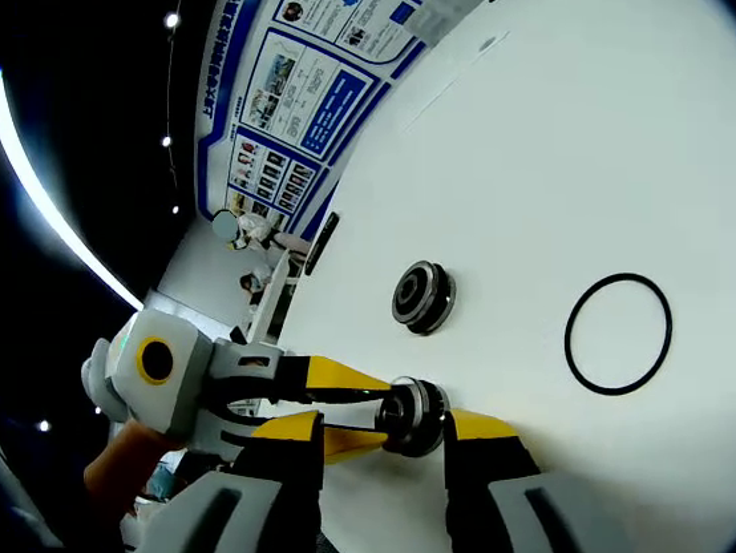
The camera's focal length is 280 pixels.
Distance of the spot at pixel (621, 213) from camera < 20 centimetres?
yes
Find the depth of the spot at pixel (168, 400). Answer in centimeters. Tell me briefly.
11.8 centimetres.
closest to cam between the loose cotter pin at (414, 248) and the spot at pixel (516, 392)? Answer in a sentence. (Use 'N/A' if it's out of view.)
N/A
